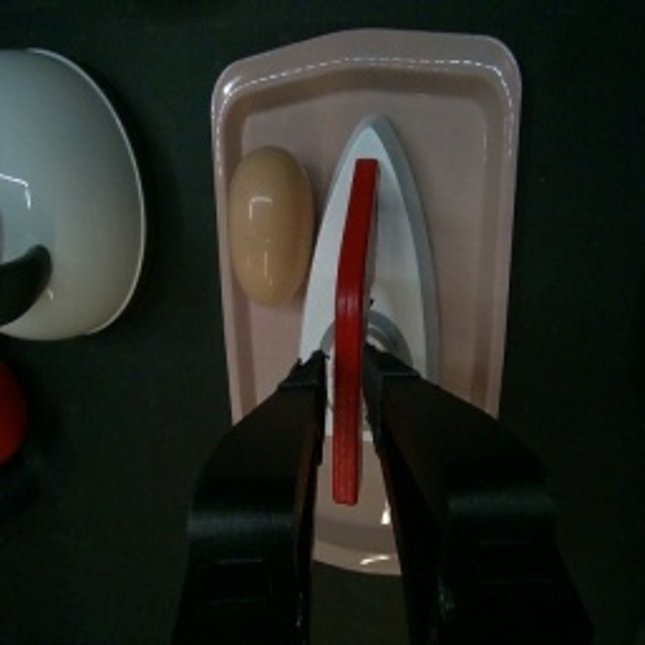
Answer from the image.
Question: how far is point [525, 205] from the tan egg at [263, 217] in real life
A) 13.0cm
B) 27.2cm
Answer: A

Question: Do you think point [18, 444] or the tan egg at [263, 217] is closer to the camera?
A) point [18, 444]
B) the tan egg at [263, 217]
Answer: B

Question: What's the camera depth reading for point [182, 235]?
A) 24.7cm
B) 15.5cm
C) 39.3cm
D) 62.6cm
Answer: A

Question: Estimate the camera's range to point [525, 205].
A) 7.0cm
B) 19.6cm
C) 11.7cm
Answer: B

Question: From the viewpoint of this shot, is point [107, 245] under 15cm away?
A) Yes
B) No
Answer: B

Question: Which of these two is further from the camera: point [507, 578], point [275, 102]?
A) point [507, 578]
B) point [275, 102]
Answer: B

